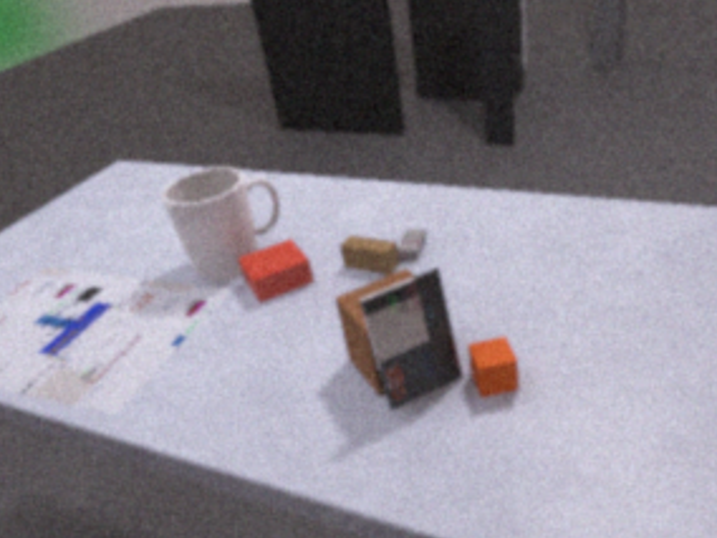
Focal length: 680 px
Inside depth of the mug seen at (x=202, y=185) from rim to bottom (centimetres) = 10.1
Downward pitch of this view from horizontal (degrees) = 32
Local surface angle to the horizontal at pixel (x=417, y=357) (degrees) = 77
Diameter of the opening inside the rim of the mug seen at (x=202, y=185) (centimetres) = 8.8
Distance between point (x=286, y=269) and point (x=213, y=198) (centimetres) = 11.3
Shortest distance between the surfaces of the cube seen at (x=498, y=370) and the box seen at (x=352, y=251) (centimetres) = 19.3
